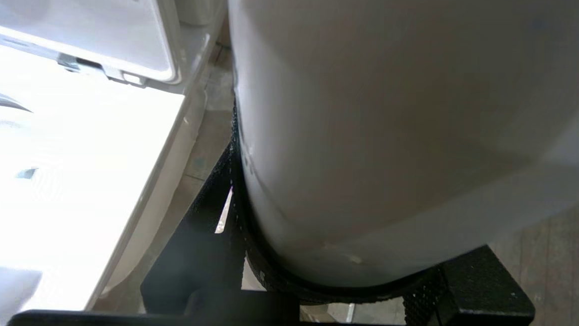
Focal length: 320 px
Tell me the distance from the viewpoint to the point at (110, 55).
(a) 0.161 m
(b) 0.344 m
b
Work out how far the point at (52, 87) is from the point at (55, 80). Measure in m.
0.009 m
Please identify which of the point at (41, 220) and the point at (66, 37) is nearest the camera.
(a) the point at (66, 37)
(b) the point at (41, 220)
a
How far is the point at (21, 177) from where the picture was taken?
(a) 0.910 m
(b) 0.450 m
b
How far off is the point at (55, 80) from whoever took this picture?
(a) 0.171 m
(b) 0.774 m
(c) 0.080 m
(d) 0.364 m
d
